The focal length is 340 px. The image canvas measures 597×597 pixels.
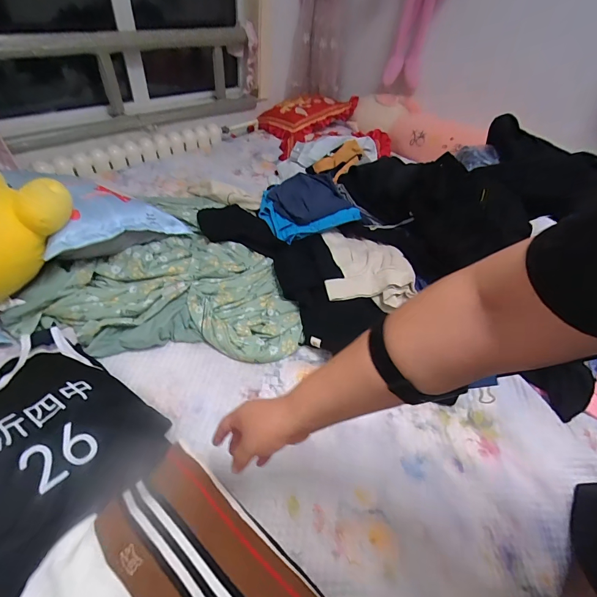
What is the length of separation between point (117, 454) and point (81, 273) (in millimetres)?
471

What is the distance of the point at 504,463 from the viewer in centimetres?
70.3

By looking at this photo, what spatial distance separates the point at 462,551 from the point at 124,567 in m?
0.53

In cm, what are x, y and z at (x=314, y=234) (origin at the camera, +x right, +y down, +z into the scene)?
(5.0, -20.3, 108.9)

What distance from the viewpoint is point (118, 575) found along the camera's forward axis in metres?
0.42

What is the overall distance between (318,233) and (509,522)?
840 mm

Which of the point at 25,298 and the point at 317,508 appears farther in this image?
the point at 25,298

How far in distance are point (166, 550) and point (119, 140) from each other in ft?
5.71

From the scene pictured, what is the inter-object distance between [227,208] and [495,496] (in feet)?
3.64

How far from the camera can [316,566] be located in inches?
21.71

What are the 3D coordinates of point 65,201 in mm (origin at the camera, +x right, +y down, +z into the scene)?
(-548, -228, 807)

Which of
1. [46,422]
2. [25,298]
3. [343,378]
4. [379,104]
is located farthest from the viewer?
[379,104]

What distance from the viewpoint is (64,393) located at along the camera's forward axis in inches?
25.80

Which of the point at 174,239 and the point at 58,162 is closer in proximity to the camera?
the point at 174,239

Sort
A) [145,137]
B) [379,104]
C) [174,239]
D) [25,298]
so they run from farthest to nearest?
[379,104] > [145,137] > [174,239] > [25,298]

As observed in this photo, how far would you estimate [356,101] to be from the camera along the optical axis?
2185mm

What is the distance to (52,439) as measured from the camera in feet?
1.93

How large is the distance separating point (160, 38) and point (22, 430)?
2.11 m

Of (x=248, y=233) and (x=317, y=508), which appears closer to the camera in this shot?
(x=317, y=508)

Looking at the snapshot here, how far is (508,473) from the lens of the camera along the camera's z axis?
2.264 ft

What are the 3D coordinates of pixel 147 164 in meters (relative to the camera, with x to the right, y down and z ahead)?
(-0.729, -0.649, 1.659)

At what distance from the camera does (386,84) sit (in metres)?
2.22

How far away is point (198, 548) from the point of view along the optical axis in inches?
16.93
